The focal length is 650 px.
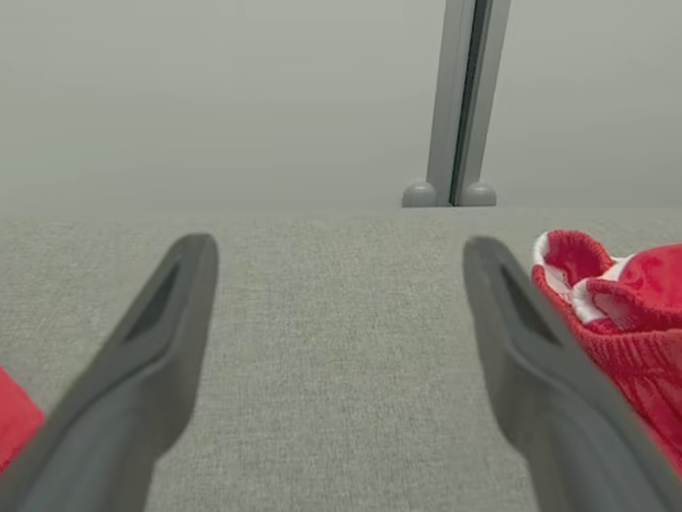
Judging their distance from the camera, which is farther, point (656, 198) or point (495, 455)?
point (656, 198)

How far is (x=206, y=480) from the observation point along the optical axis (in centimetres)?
23.9

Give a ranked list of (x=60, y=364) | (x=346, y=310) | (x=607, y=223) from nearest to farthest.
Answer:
(x=60, y=364)
(x=346, y=310)
(x=607, y=223)

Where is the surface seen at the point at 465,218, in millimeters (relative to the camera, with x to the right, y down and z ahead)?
(82, -25, 425)

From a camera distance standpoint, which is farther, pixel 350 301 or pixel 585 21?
pixel 585 21

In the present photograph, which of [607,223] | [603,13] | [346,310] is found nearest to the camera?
[346,310]

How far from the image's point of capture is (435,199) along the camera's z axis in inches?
29.72

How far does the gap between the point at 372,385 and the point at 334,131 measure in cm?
46.3

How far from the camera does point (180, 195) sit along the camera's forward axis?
735mm

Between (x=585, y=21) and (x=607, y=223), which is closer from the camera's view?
(x=607, y=223)

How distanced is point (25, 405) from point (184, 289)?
190mm

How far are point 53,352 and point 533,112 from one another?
22.23 inches

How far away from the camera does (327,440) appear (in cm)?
25.4

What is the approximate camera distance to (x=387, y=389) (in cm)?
27.7

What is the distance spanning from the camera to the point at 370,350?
0.298 meters

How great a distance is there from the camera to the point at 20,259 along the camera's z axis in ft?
1.239

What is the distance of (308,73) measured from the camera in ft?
2.181

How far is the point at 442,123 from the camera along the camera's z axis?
70.3 cm

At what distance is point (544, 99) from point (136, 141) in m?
0.446

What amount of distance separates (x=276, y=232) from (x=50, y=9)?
40.0 centimetres

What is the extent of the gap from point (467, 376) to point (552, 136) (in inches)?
19.83

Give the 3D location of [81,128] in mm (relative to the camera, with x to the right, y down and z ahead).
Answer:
(-277, -136, 689)

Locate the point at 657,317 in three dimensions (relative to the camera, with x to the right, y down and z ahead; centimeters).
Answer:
(11.6, 2.3, 23.4)
